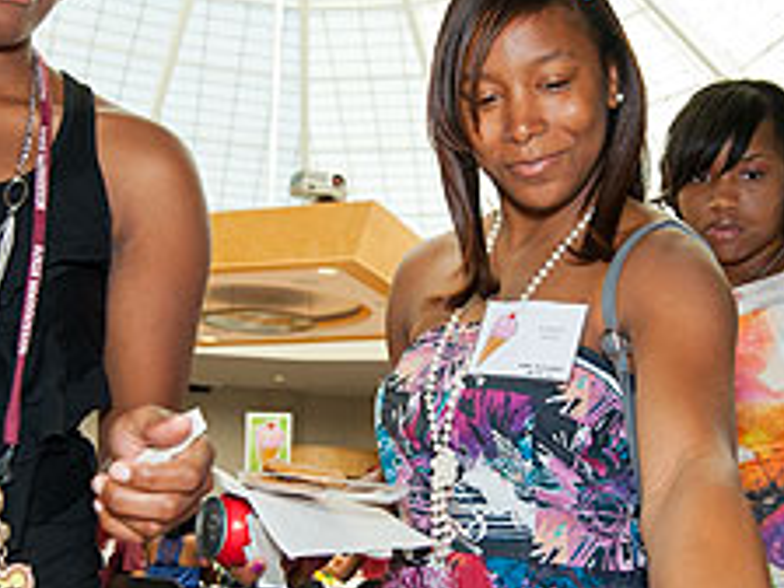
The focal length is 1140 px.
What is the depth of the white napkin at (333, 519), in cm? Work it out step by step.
Opposite edges: (215, 494), (412, 527)
Actual size ≈ 21.8 cm
Size in pixels = √((412 − 215)² + (527 − 494)²) = 200 px
Depth = focal length × actual size / size in pixels = 1140 × 21.8 / 200 = 124.3 cm
